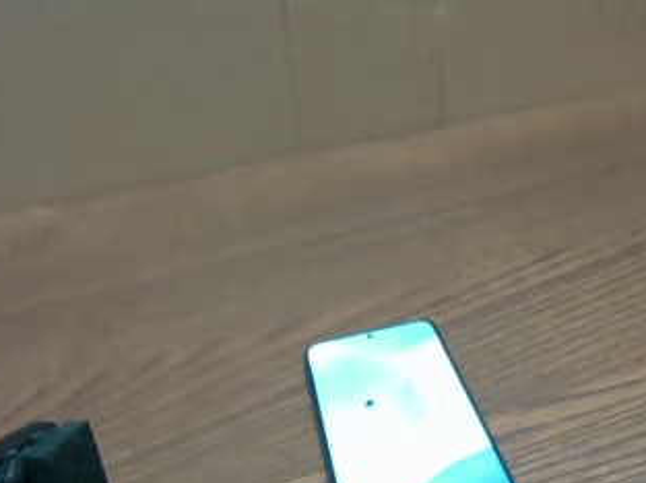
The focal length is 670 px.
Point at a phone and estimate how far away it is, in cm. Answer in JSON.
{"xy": [411, 451], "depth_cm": 30.4}
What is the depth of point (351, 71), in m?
0.624
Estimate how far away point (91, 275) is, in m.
0.470
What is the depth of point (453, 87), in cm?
66.7
